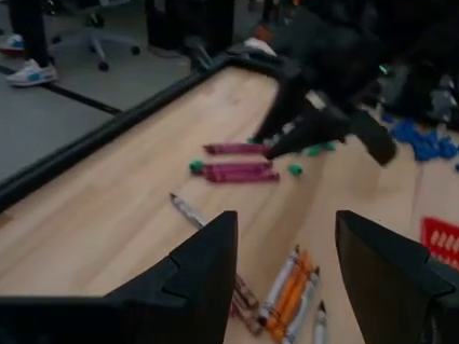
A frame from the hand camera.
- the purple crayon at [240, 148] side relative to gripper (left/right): Left
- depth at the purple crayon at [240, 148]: 480mm
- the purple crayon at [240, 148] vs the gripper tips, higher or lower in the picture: Higher
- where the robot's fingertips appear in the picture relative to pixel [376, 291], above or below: Above
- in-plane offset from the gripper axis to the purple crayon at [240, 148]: Left by 39mm, then down by 83mm
